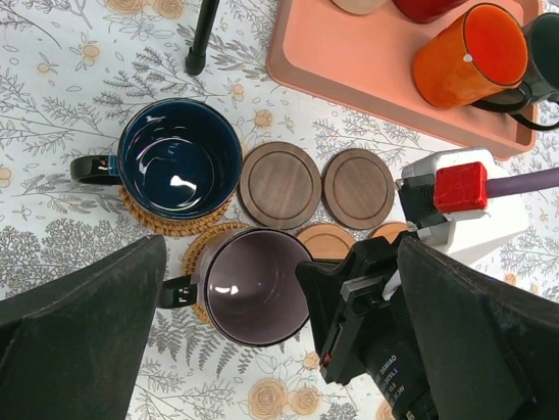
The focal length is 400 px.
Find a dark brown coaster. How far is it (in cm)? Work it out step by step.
Location: (358, 182)
Edge pixels: (359, 149), (359, 229)
Span in pixels = 229 - 149 = 80 px
Physical span ~ 8.7 cm
Distance = focal length * physical span / span in pixels = 400 * 8.7 / 80 = 43.5 cm
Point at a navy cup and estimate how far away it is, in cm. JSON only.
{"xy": [176, 161], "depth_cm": 36.2}
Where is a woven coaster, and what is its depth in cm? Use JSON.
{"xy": [169, 228], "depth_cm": 36.5}
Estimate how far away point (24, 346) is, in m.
0.070
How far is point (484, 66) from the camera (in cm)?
40.7
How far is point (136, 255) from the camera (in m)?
0.123
